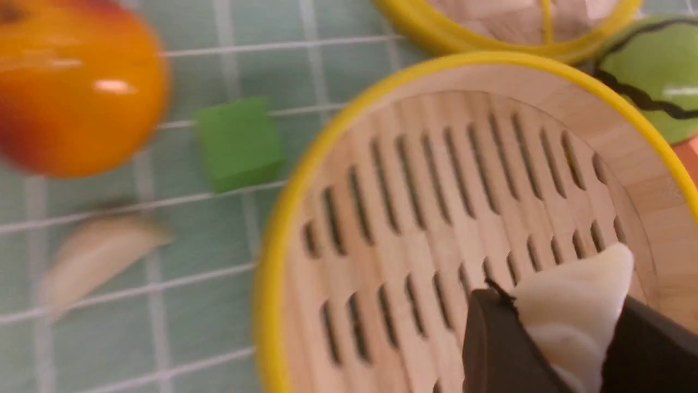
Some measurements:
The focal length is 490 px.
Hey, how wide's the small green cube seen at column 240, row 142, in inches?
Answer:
Close to 1.4 inches.
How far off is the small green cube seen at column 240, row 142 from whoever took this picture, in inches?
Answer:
About 9.2 inches.
